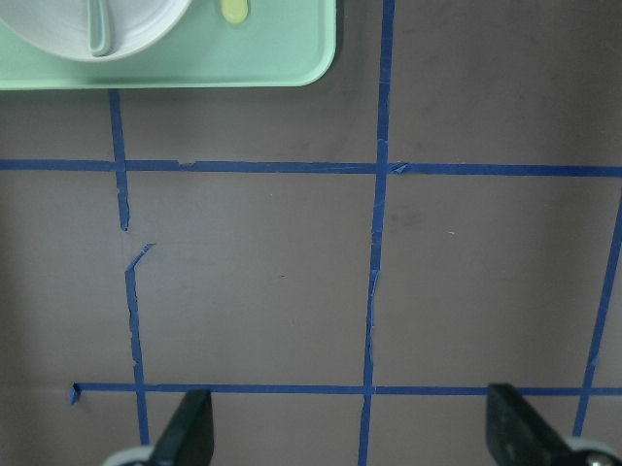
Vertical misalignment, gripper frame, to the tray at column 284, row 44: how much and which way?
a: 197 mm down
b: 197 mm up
b
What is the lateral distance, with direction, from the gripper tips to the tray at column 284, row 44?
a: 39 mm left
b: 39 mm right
a
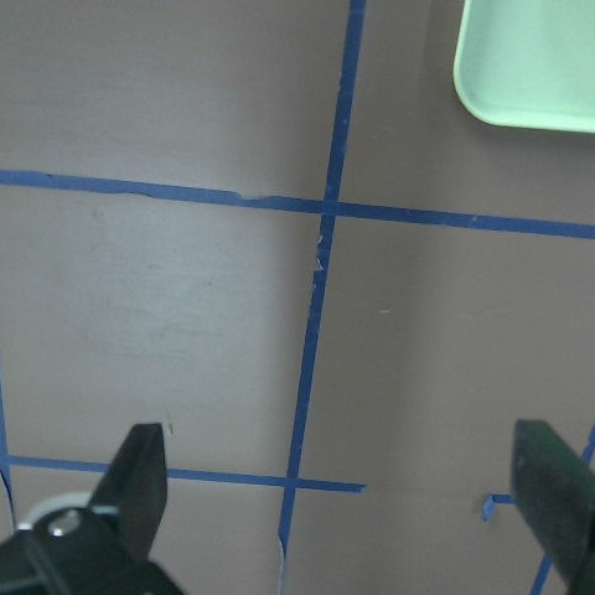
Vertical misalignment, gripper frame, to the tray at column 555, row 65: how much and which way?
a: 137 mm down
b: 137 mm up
b
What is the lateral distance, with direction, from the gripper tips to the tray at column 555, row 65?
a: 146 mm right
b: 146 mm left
a
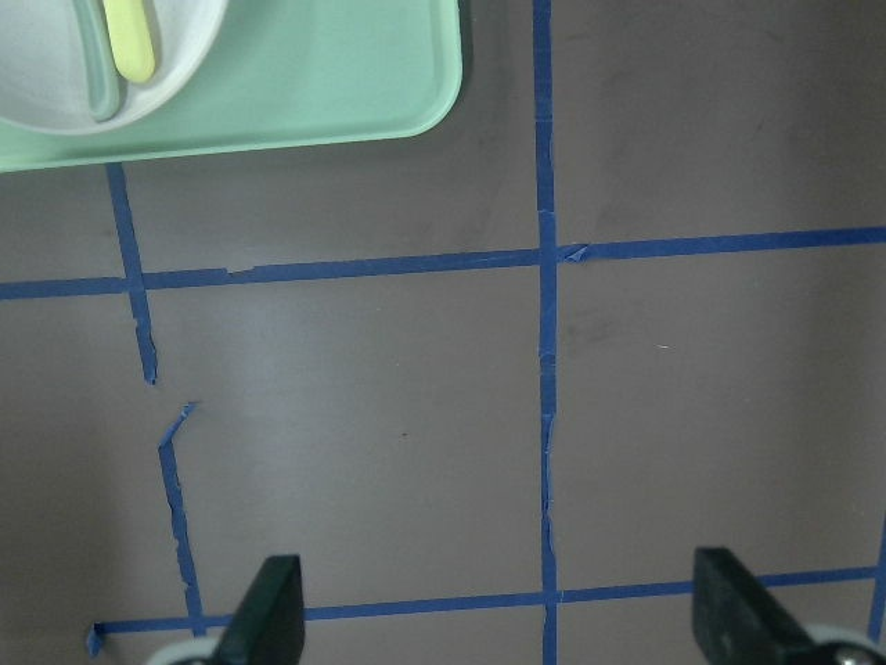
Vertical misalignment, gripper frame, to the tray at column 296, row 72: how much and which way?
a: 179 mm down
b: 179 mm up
b
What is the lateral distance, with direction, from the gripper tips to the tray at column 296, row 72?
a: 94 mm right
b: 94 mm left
b
